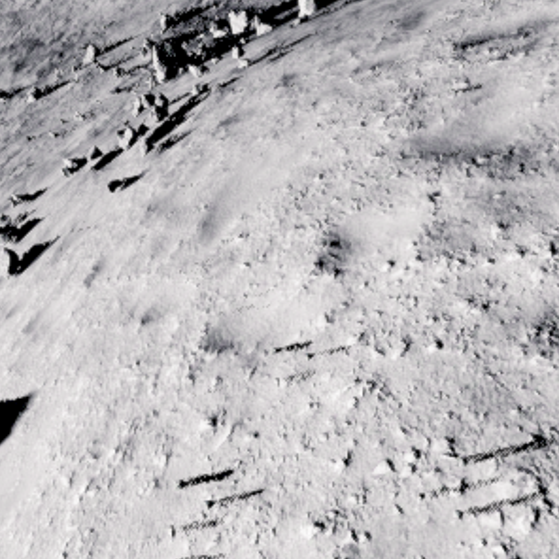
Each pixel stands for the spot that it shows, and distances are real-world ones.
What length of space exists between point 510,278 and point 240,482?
5.84ft

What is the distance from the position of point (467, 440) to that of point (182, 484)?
157 centimetres

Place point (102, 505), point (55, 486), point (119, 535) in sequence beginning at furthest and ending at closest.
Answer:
1. point (55, 486)
2. point (102, 505)
3. point (119, 535)

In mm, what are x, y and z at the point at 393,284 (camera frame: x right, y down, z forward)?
(698, 51, 3695)

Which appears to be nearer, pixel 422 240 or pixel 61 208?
pixel 422 240

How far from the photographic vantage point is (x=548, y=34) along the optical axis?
5.55 m

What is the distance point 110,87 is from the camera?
140ft

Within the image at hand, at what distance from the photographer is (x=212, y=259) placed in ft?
18.7

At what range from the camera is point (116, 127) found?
21.3m

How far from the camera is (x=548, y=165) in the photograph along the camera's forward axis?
3822 mm

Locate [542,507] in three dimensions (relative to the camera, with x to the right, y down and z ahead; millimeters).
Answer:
(962, 825, 2033)

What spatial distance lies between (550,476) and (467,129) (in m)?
3.28

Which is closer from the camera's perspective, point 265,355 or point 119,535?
point 119,535

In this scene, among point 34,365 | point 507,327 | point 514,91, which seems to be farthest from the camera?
point 34,365

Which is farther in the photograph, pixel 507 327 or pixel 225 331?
pixel 225 331

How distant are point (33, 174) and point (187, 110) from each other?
37.3 feet

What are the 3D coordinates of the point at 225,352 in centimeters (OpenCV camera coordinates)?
(-37, 53, 425)

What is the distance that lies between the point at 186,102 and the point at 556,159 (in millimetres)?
11161

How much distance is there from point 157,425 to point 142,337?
57.0 inches

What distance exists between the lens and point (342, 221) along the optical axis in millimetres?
4717

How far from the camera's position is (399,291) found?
3.60 meters

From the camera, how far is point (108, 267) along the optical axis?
24.6 ft

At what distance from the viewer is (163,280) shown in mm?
6091
